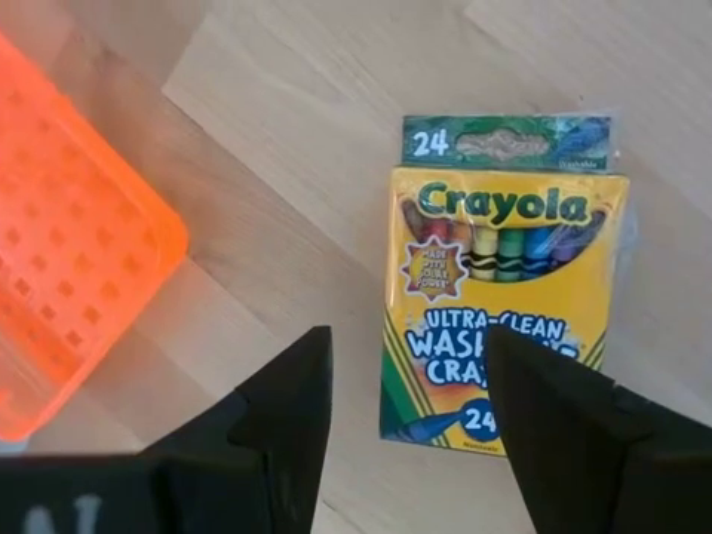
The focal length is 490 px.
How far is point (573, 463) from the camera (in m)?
0.07
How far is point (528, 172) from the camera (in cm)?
14.5
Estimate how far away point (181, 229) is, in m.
0.20
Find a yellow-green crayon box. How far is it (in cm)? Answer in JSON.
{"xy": [506, 236], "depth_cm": 14.8}
